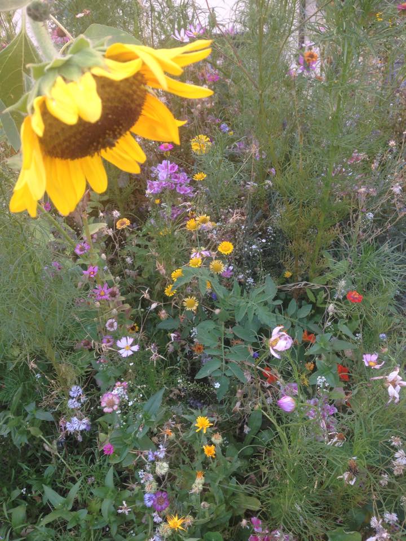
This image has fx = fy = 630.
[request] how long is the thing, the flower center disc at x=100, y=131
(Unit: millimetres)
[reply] approx. 78 millimetres
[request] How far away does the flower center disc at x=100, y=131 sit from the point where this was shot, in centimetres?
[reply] approx. 42.3 centimetres
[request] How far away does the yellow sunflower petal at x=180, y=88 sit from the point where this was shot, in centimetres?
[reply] approx. 41.2 centimetres
